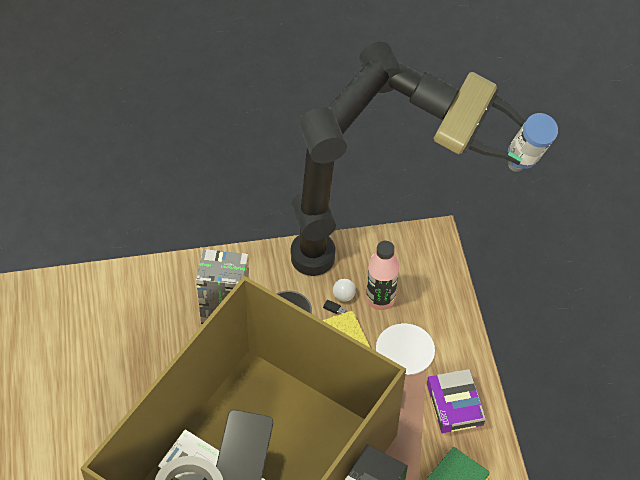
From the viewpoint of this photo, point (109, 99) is 359 centimeters away.
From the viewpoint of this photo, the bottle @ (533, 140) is 215 centimeters away.
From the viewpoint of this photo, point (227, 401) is 214 centimeters away.
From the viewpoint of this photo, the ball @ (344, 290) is 223 centimeters away.
